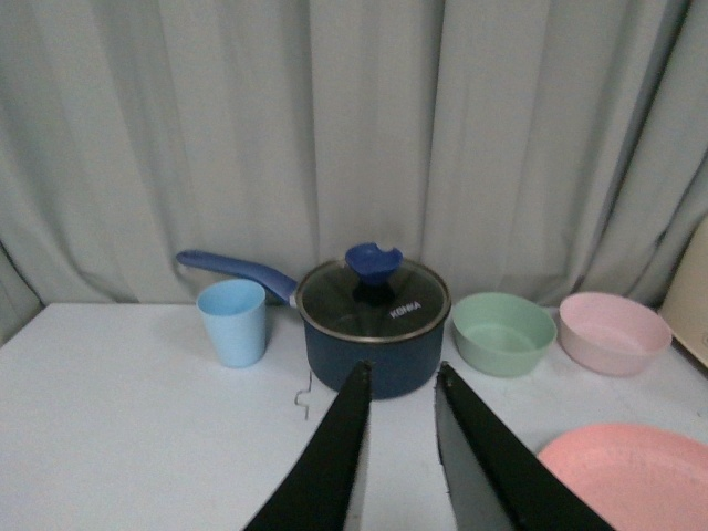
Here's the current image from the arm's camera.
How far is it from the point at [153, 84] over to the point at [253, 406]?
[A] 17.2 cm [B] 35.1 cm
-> B
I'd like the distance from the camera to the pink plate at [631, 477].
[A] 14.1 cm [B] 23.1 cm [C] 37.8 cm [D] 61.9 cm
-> C
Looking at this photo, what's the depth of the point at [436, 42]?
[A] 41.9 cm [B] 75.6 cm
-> A
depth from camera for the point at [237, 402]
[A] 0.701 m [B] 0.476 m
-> B
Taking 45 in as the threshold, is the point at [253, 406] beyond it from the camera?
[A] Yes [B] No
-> B
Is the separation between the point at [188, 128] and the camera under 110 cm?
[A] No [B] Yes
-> B
